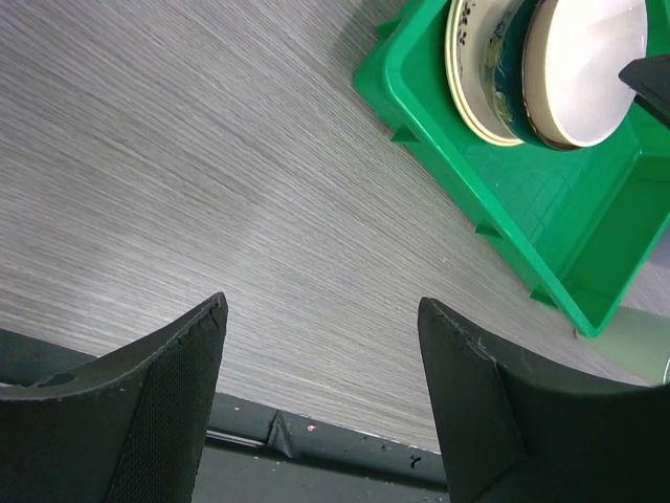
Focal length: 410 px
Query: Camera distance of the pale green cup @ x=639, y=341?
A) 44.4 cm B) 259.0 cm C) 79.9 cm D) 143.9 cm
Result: A) 44.4 cm
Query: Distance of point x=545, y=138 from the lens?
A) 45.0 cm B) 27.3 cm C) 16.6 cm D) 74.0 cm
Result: B) 27.3 cm
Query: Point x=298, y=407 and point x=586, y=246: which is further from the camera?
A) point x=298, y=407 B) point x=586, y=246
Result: B) point x=586, y=246
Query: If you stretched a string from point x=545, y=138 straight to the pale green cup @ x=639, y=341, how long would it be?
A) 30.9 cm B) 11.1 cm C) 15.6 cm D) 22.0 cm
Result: A) 30.9 cm
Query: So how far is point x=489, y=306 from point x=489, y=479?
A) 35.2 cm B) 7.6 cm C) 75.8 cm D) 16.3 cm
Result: A) 35.2 cm
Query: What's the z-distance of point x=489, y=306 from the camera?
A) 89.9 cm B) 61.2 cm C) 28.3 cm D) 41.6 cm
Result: D) 41.6 cm
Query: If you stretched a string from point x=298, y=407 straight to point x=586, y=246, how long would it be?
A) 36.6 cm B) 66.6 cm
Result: A) 36.6 cm
